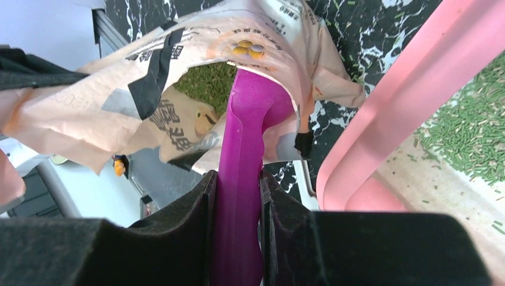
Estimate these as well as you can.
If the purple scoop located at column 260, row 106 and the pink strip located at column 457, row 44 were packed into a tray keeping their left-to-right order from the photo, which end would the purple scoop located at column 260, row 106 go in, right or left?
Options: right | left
left
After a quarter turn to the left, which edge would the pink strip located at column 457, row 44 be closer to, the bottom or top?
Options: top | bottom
top
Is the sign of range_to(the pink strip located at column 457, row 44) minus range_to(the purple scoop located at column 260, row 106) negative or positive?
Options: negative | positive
negative
